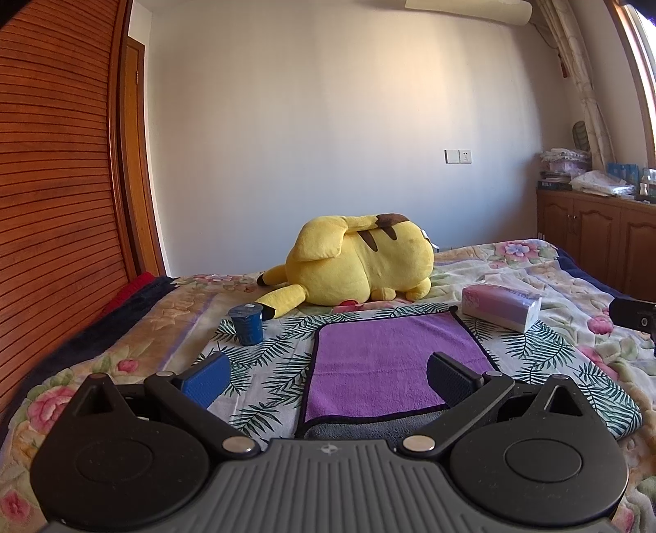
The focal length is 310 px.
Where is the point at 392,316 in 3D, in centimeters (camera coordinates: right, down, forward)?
(13.0, 6.8, 63.1)

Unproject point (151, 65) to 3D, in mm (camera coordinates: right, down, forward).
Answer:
(-1227, -1496, 1408)

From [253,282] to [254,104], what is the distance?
1.200m

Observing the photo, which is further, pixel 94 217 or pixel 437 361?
pixel 94 217

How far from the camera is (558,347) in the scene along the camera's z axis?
0.422 metres

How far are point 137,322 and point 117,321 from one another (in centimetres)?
5.7

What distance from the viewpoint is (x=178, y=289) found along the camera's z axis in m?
0.863

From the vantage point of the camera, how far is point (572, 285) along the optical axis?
0.694 meters

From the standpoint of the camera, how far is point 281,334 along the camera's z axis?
0.598 metres

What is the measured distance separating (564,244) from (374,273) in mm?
1455

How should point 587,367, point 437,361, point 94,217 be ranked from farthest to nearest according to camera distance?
point 94,217, point 587,367, point 437,361

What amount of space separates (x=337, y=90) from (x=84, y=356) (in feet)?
5.677

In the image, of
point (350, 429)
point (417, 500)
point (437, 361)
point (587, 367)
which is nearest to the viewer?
point (417, 500)

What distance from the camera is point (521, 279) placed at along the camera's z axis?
78.1cm

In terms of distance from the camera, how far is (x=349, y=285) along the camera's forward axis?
0.742 metres

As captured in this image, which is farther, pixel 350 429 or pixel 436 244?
pixel 436 244

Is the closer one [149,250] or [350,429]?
[350,429]

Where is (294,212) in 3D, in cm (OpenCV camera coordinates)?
(-21.4, -41.8, 174.3)

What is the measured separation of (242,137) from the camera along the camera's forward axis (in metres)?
1.598

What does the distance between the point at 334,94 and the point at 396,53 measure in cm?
48.4

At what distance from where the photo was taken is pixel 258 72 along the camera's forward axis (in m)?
1.467

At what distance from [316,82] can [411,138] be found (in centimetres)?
64.7

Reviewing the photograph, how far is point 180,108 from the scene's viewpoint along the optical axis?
5.011ft
